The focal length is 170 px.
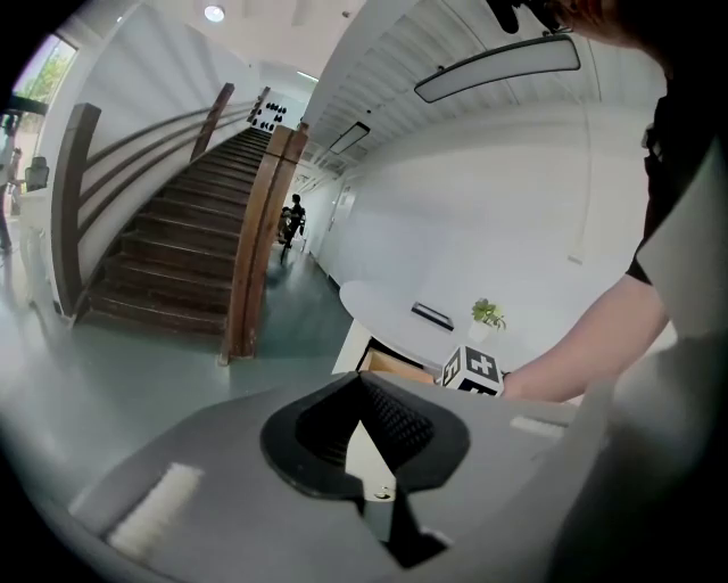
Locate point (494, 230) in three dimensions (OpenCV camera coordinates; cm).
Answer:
(93.5, -41.1, 99.6)

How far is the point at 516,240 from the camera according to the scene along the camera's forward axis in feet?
2.823

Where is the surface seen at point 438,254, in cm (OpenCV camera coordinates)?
(66.2, -29.6, 138.0)

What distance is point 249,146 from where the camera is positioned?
2397 mm

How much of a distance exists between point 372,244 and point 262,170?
1.718 metres

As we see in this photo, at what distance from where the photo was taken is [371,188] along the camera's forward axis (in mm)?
2518

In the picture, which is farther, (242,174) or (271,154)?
(242,174)

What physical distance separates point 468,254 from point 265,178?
53.42 inches

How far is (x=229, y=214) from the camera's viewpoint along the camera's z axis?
4.554 feet

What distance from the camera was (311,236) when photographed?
15.888 feet

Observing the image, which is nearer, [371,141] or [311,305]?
[311,305]

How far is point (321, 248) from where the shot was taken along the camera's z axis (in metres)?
3.955

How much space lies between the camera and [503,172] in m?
0.927

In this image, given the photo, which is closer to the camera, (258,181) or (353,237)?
(258,181)

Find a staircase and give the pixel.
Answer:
(172, 272)

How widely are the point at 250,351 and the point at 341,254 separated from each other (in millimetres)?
2281

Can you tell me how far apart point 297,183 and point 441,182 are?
473.8 centimetres

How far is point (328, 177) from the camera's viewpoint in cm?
409.1
